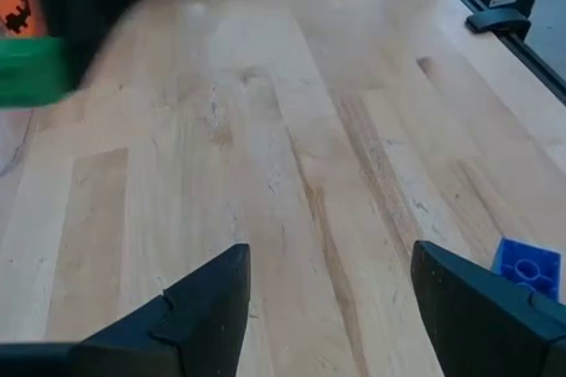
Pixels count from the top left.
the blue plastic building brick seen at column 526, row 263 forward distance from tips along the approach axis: 4.1 inches
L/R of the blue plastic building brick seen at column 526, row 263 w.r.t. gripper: right
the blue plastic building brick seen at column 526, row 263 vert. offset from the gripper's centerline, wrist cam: 2.6 inches down
